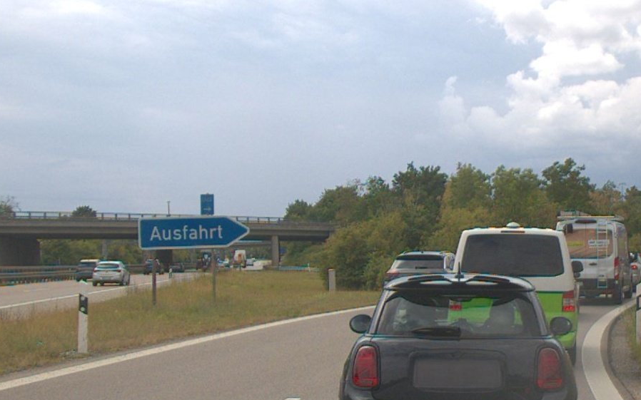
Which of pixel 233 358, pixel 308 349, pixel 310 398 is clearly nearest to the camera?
pixel 310 398

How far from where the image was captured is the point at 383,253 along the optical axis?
233 ft

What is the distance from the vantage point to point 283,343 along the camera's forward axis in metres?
20.3

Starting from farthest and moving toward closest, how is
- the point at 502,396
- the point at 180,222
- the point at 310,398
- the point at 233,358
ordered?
the point at 180,222 > the point at 233,358 > the point at 310,398 > the point at 502,396

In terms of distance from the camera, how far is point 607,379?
1431cm

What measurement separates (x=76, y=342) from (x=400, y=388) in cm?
1361

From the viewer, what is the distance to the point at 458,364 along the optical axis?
780 centimetres

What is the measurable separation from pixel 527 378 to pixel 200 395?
612 cm

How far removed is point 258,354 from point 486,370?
10.9 metres

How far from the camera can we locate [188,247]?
3723 cm

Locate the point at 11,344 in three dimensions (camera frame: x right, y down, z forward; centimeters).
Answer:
(-500, 225, 1934)

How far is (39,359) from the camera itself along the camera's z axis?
16.9 metres

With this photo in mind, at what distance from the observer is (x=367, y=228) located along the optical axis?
230 ft

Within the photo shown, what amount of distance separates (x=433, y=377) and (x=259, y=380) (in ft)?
23.3

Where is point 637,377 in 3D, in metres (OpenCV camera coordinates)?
(4.36, 2.33, 15.44)

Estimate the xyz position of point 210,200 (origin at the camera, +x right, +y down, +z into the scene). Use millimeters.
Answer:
(-3456, 31, 37475)

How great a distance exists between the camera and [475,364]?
7779 millimetres

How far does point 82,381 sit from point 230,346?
5.10 meters

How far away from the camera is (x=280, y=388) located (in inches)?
541

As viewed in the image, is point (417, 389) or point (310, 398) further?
point (310, 398)

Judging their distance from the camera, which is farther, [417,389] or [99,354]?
[99,354]

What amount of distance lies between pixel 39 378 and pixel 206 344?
18.3 ft

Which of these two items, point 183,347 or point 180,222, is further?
point 180,222
